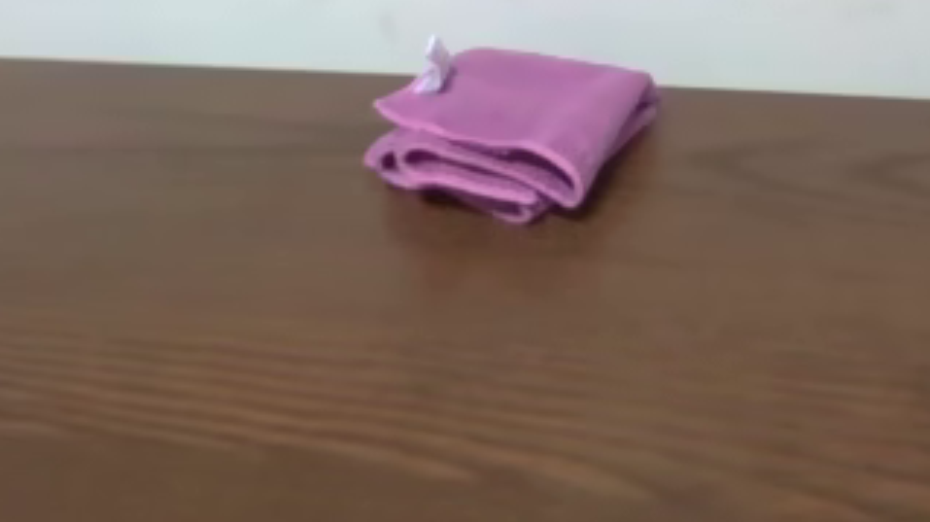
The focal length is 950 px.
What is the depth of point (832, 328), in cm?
39.8
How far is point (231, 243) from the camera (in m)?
0.463
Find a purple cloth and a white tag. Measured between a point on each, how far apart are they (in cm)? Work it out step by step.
Purple cloth: pixel (505, 141), depth ≈ 45.2 cm
White tag: pixel (432, 80), depth ≈ 50.0 cm
Offset in the image plane ≈ 5.9 cm
Depth offset = 50.0 − 45.2 = 4.8 cm
Distance = √(offset in the image plane² + depth offset²) = √(5.9² + 4.8²) = 7.6 cm
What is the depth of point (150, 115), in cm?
59.3
